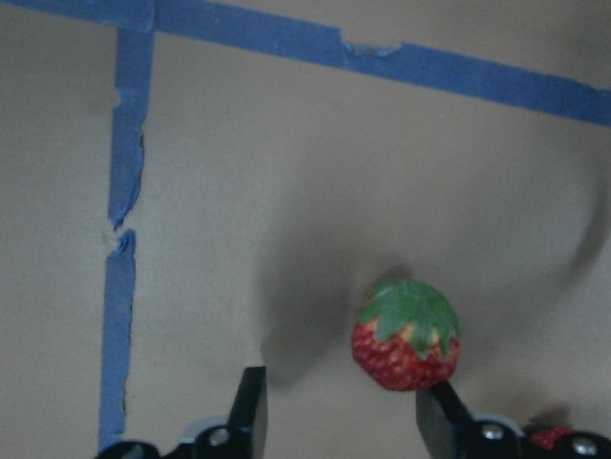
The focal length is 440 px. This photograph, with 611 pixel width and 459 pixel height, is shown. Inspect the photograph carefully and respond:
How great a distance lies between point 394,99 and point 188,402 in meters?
0.126

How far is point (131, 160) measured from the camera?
0.432 feet

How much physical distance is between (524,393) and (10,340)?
0.183m

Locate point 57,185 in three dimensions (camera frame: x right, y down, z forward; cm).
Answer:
(-7.6, -1.4, 13.5)

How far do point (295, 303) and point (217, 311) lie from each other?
0.087 ft

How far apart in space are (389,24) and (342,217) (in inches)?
2.17

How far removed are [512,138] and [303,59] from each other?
0.208ft

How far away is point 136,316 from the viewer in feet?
0.494

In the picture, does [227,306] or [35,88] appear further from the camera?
[227,306]

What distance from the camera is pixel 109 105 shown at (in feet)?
0.414

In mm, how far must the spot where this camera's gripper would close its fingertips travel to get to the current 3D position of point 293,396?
17

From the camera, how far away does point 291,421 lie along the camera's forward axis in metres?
0.165

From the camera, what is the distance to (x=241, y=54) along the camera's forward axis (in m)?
0.121

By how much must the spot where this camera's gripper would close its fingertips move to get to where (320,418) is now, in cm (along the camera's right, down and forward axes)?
(-0.7, 1.2, 0.4)

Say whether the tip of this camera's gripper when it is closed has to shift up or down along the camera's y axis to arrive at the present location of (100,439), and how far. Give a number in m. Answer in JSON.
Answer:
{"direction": "down", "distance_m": 0.022}

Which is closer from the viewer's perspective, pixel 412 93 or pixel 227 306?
pixel 412 93

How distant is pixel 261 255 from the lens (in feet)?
0.465

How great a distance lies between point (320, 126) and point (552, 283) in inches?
3.55

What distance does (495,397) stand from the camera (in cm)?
15.9

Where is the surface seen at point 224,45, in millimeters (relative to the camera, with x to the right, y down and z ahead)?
(-22, -50, 120)

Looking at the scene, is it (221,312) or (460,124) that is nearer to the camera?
(460,124)

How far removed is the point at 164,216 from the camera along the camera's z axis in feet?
0.452

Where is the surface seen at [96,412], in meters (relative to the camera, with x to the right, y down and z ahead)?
(-0.078, 0.068, 0.165)

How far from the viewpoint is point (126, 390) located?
0.529ft

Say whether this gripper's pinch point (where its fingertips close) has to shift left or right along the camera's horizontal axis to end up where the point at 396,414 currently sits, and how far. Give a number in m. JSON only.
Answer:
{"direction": "right", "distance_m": 0.021}
